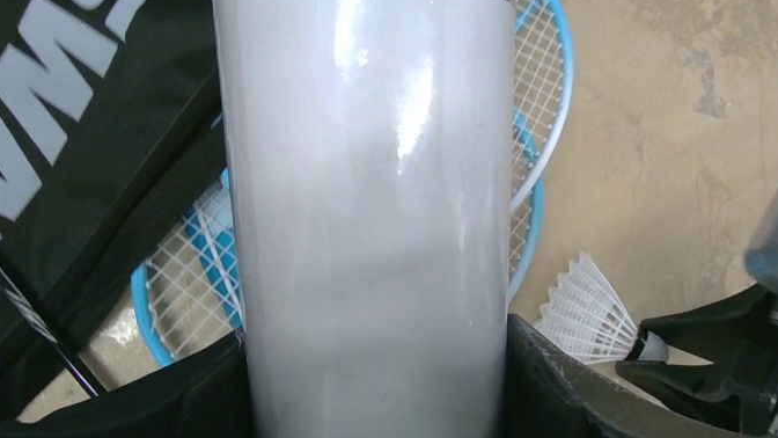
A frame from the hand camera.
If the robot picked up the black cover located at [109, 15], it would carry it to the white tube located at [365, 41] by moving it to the right in the frame.
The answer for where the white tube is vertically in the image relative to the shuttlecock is up.
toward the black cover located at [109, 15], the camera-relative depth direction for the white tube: farther
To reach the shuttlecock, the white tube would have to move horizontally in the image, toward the right.
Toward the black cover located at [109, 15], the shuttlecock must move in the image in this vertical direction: up.
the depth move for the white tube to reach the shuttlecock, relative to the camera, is farther
